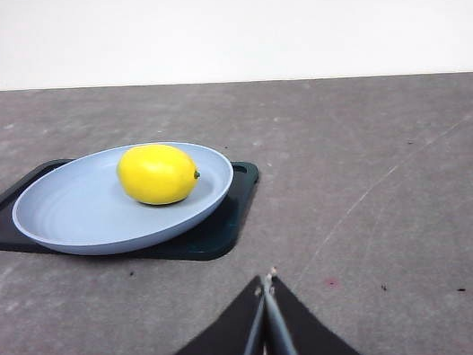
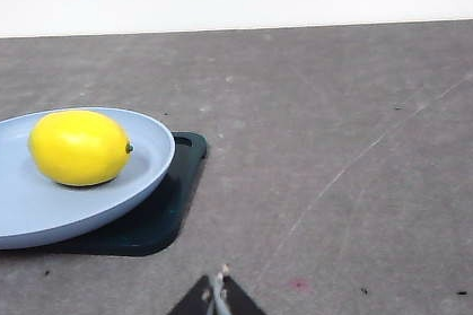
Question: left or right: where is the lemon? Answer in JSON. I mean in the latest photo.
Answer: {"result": "left"}

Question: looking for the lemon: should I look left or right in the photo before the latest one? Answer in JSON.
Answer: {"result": "left"}

